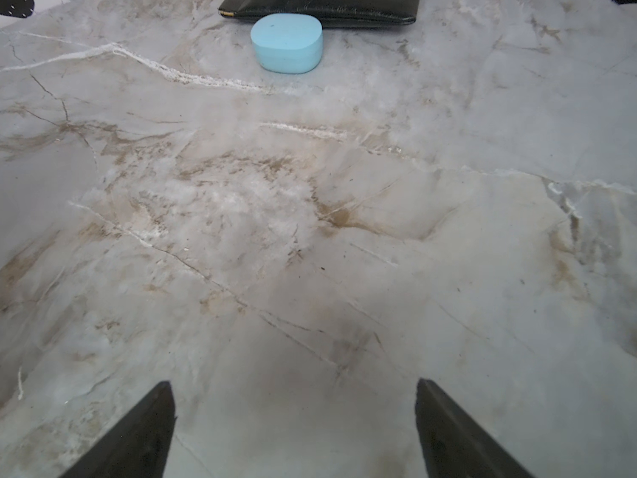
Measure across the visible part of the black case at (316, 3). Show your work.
True span ≈ 17.5 cm
Edges: (221, 3), (418, 3)
Span in the image = 418 - 221 = 197 px
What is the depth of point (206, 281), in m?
0.182
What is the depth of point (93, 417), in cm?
15.9
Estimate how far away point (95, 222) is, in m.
0.211
